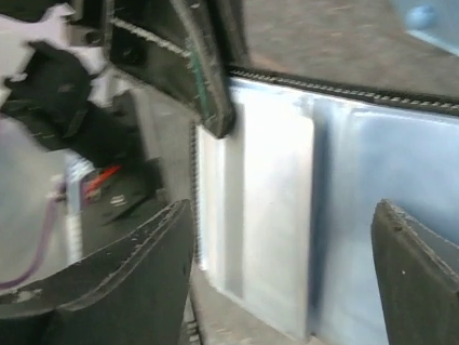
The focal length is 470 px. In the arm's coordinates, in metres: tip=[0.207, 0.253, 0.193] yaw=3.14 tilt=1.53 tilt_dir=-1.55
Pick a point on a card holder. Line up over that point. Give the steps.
Card holder: at (335, 147)
Spot straight below the gripper: (310, 234)
Error right in the image ≈ 0.019 m
Error up in the image ≈ 0.018 m
Image right, in the arm's axes = (cos(yaw), sin(yaw)) = (cos(3.14), sin(3.14)) = (-1.000, 0.002)
Image up, in the arm's axes = (-sin(yaw), cos(yaw)) = (-0.002, -1.000)
Move = error right × image right + error up × image up = 0.019 × (-1.000, 0.002) + 0.018 × (-0.002, -1.000) = (-0.019, -0.018) m
Goal = tip + move = (0.207, 0.253) + (-0.019, -0.018) = (0.188, 0.235) m
Length of the move = √((-0.019)² + (-0.018)²) = 0.026 m
Lined up to begin with (within 0.02 m)? 0.026 ≥ 0.02, so no
